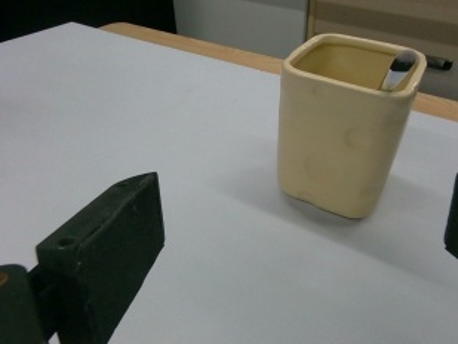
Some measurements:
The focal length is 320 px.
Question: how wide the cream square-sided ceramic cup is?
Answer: about 7.8 cm

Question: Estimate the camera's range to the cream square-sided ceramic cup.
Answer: about 18.7 cm

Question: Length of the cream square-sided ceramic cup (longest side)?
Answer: about 12.5 cm

